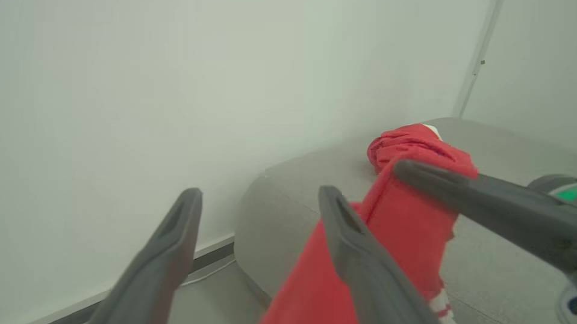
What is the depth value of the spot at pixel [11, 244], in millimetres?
about 439 mm

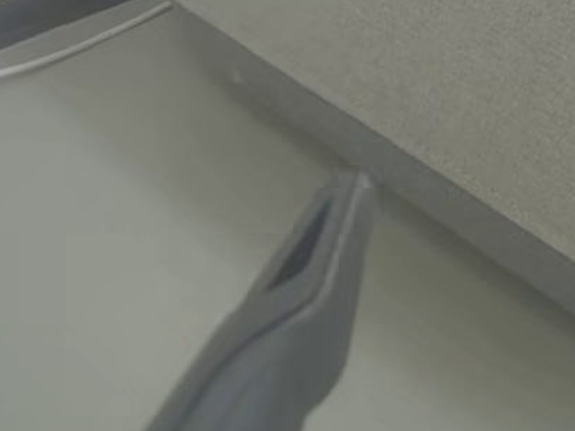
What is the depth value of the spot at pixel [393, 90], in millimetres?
about 366 mm

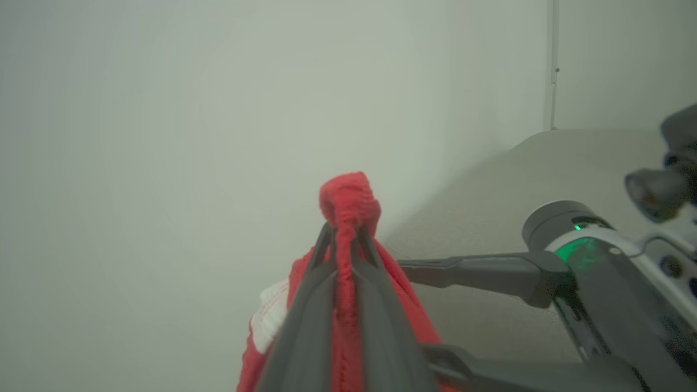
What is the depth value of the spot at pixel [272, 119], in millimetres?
about 518 mm

